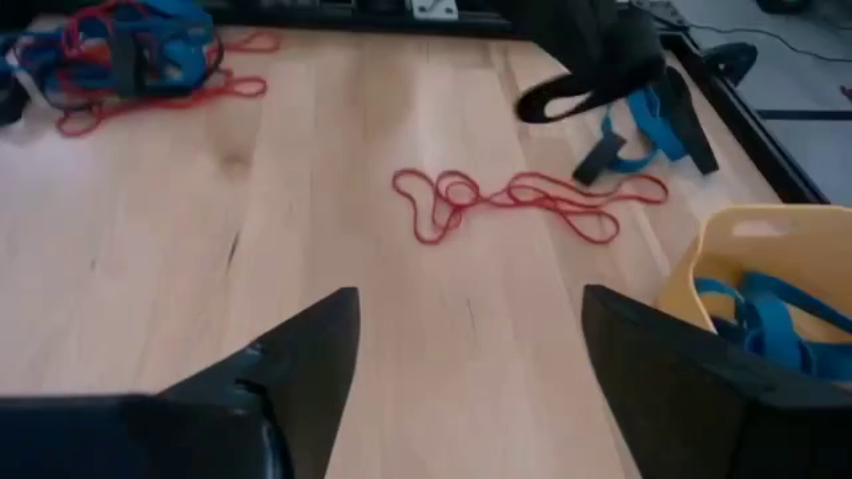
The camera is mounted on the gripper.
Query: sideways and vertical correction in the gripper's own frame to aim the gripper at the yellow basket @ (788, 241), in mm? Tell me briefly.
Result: You'd move 244 millimetres right and 52 millimetres down.
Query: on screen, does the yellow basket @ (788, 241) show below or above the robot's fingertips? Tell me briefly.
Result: In the picture, the yellow basket @ (788, 241) is above the robot's fingertips.
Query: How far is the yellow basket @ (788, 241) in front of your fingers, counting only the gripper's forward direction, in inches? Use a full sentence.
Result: The approach-axis offset between the TCP and the yellow basket @ (788, 241) is 7.2 inches.
